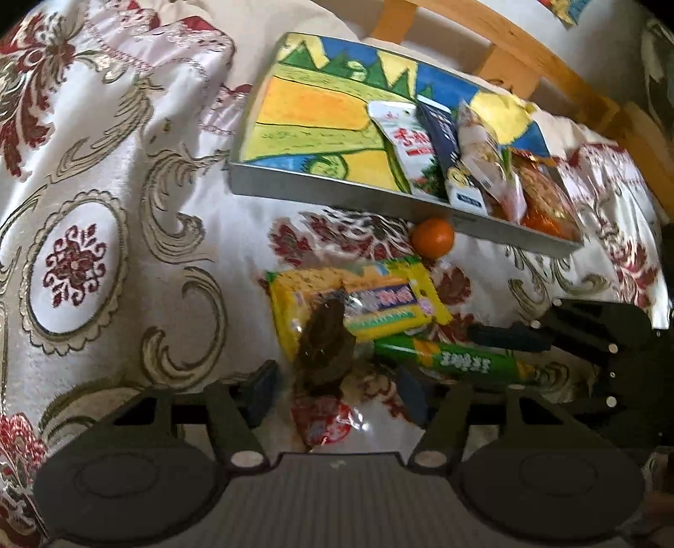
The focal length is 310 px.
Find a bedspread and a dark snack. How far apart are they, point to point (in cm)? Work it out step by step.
Bedspread: pixel (127, 261), depth ≈ 13.7 cm
Dark snack: pixel (322, 349), depth ≈ 15.9 cm
Difference across the image ≈ 11.3 cm
Depth difference = 15.9 - 13.7 = 2.2 cm
Distance = sqrt(difference across the image^2 + depth difference^2) = sqrt(11.3^2 + 2.2^2) = 11.5 cm
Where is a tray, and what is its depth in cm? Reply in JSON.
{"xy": [337, 192], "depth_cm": 21.7}
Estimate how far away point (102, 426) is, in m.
0.060
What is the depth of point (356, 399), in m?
0.165
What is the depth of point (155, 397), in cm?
8.6
